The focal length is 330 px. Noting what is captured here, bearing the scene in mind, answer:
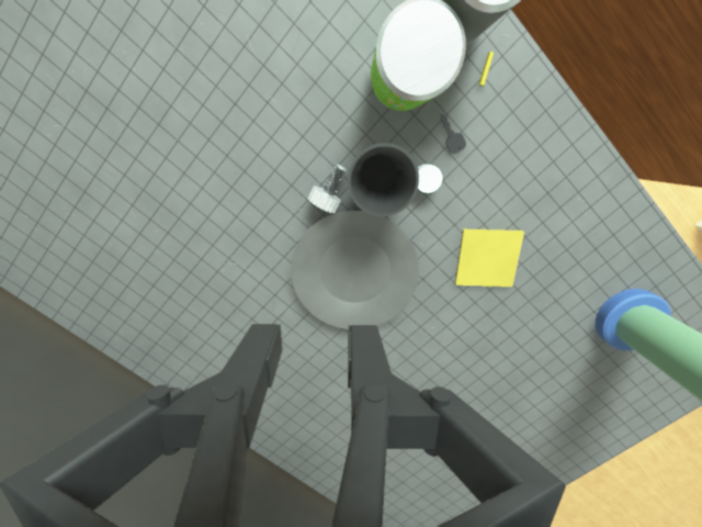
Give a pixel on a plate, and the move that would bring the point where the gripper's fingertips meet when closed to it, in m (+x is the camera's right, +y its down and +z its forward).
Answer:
(354, 269), offset (0.017, -0.016, 0.344)

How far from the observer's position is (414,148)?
15.76 inches

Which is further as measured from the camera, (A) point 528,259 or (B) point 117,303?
(B) point 117,303

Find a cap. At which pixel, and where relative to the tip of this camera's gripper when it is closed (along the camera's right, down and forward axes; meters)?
(429, 178), offset (0.105, -0.125, 0.283)

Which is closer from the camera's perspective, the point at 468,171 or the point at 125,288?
the point at 468,171

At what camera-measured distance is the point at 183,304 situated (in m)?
0.478

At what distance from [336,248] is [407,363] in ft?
0.708

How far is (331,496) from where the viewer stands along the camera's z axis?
2.016 feet

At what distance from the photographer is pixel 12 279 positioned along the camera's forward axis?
1.534ft

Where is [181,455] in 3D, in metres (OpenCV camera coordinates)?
(-0.264, 0.298, 0.514)

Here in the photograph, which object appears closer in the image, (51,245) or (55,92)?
(55,92)

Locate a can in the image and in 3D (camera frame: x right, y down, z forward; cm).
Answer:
[417, 54], at (5.5, -17.2, 27.1)

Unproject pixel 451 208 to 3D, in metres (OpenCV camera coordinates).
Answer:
(0.129, -0.071, 0.425)

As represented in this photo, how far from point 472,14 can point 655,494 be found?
2625 millimetres

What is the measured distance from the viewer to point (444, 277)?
1.503 ft

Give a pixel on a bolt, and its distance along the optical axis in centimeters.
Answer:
(327,193), 39.4 centimeters

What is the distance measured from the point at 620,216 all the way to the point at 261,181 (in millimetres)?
462

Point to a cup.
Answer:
(383,179)

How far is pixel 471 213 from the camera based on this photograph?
42.7 centimetres

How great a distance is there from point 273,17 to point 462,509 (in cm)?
83.0

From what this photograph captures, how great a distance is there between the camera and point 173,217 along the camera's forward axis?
0.434m

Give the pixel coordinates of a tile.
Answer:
(488, 257)

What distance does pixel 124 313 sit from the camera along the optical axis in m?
0.485
